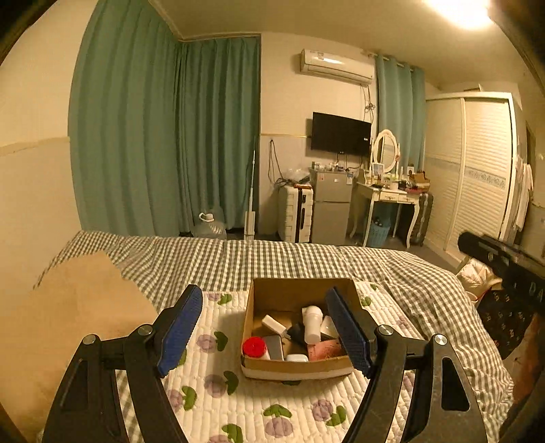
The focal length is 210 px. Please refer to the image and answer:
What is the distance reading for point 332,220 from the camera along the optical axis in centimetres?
208.7

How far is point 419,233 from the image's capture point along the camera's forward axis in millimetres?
2103

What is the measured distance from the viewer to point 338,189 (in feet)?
6.466

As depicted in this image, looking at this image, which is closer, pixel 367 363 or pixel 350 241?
pixel 367 363

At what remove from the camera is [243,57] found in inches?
68.21

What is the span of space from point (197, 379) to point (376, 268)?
59.4 centimetres

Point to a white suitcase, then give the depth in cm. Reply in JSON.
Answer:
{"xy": [295, 213], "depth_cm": 198.6}

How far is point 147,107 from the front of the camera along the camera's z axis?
1256 millimetres

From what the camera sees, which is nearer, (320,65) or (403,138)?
(320,65)

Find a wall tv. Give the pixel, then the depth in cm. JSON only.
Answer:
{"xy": [341, 133], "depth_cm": 203.0}

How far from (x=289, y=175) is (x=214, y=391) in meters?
2.049

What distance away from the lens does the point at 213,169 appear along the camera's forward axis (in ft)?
7.317

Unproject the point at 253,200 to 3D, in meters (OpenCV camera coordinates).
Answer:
(-0.120, -0.372, 2.363)

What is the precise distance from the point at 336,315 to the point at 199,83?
8.427ft

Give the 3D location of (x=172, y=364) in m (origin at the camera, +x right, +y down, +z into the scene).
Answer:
(-0.039, 0.055, 0.070)

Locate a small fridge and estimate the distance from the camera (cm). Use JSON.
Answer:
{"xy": [331, 208], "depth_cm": 203.4}

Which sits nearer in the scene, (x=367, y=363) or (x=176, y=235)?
(x=367, y=363)

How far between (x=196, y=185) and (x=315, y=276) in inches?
80.99

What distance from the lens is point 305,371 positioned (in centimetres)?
27.9

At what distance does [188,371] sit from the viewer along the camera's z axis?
11.94 inches

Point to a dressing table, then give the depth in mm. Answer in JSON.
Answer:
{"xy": [392, 198], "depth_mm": 1924}
